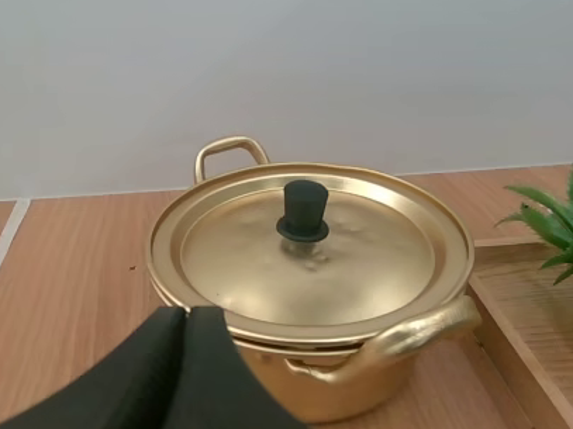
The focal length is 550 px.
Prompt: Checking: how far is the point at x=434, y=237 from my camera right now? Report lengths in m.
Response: 0.303

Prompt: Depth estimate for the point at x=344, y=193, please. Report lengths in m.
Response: 0.351

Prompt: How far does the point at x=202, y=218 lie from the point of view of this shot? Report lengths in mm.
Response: 327

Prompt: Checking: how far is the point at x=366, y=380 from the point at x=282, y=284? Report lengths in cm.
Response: 5.8

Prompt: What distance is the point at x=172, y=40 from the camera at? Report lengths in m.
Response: 0.429

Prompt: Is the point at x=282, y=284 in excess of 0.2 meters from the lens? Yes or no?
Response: yes

